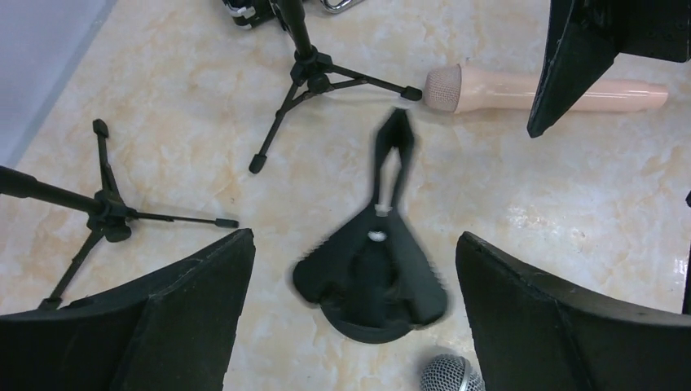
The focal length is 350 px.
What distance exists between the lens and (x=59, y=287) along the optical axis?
0.348 m

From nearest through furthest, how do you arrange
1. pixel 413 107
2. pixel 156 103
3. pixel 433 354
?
1. pixel 433 354
2. pixel 413 107
3. pixel 156 103

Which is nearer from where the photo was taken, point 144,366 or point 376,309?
point 144,366

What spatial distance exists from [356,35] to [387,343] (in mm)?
341

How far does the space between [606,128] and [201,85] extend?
17.76 inches

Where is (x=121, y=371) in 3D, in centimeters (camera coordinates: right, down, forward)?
(-4.4, 3.4, 6.7)

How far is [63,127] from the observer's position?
41.5 centimetres

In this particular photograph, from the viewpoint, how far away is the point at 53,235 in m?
0.379

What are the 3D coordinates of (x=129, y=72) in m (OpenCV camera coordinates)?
(-0.272, -0.151, 0.428)

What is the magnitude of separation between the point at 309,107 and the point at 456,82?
0.160 m

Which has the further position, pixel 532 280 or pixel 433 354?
pixel 433 354

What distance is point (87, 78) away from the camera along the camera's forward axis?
1.412 feet

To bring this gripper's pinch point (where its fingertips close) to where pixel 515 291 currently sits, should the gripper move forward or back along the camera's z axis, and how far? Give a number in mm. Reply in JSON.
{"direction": "back", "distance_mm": 56}

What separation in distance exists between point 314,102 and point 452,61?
0.535 feet

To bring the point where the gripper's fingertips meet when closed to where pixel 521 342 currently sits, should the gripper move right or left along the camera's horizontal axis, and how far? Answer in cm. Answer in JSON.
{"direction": "right", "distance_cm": 4.4}

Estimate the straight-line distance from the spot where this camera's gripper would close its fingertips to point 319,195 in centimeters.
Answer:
22.3

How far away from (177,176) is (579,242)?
42.0 cm

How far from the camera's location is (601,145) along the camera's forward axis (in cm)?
36.0

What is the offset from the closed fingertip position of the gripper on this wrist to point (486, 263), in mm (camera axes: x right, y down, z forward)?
(44, 3, -36)

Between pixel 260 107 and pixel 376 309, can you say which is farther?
pixel 260 107

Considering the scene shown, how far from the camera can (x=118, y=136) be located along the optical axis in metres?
0.406

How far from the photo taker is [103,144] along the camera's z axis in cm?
39.1

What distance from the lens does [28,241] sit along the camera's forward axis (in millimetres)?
379

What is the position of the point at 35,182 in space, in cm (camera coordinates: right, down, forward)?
(-24.1, -1.0, 26.6)

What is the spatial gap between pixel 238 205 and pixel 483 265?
11.95 inches

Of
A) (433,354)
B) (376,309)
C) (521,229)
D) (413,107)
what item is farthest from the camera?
(413,107)

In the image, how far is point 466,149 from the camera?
37.0 centimetres
